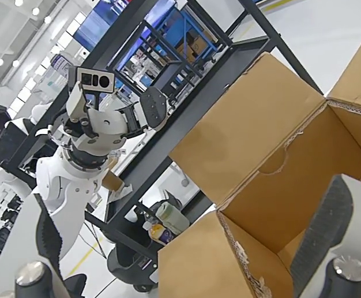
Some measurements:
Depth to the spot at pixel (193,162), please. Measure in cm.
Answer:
Around 46.6 centimeters
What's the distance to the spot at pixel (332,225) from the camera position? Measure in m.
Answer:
Around 0.084 meters
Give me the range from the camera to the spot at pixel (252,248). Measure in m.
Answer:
Around 0.391 meters
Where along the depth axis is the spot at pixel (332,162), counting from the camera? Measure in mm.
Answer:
Around 430 millimeters
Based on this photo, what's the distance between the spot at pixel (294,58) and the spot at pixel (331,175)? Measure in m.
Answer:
Around 0.517 meters
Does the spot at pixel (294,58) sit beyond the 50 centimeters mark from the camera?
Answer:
Yes
